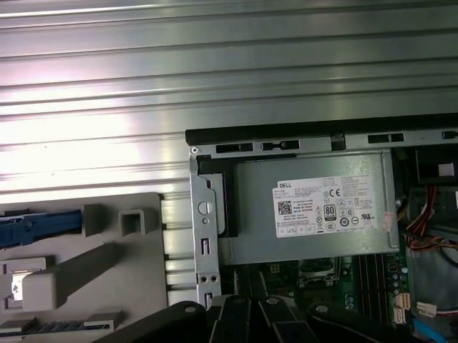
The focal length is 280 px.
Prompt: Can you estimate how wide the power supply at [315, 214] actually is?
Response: 7.8cm

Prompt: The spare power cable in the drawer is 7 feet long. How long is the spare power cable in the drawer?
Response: 7 feet

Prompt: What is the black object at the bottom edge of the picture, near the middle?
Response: It is part of the robot's or hand-held tool's gripper.

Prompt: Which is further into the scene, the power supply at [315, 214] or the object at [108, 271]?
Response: The object at [108, 271]

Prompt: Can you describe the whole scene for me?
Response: An opened Dell computer lies on a ridged, shiny metal surface, with its labelled metal power supply, circuit board and some wires in view. To the left is a grey fixture holding a blue part, and black gripper parts reach in from the bottom edge.

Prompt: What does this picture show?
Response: It shows an opened Dell desktop computer on a ridged metal surface beside a grey fixture, seen from above a black gripper.

